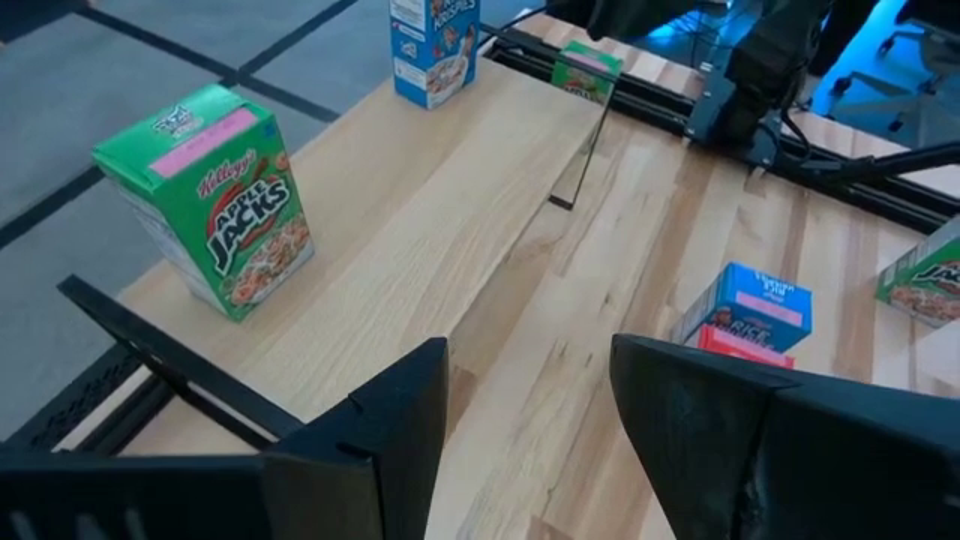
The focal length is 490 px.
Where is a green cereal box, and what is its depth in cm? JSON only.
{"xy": [209, 201], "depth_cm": 23.8}
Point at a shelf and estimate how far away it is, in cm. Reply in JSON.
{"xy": [437, 225], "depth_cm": 37.3}
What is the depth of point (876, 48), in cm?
266.2
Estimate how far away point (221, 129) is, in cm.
23.2
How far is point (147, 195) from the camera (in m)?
0.215
